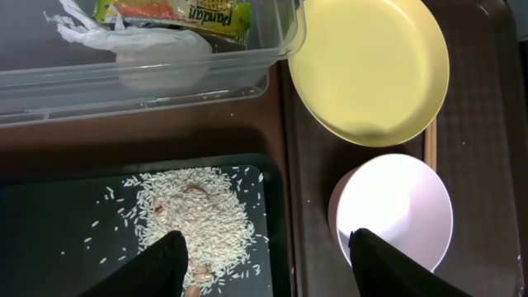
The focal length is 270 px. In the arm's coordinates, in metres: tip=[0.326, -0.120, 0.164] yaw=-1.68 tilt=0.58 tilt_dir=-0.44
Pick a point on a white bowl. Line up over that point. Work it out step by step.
White bowl: pixel (389, 199)
Where the gripper would land: (228, 199)
Error right in the image ≈ 0.172 m
Error up in the image ≈ -0.001 m
Image right, in the arm's axes = (cos(yaw), sin(yaw)) = (cos(-1.68), sin(-1.68)) = (-0.109, -0.994)
Image up, in the arm's axes = (-sin(yaw), cos(yaw)) = (0.994, -0.109)
Move = error right · image right + error up · image up = 0.172 · (-0.109, -0.994) + (-0.001) · (0.994, -0.109) = (-0.020, -0.171) m
New position = tip + move = (0.326, -0.120) + (-0.020, -0.171) = (0.306, -0.291) m
Length of the move = √((-0.020)² + (-0.171)²) = 0.172 m
Lined up before the move (within 0.02 m)? 0.172 ≥ 0.02, so no
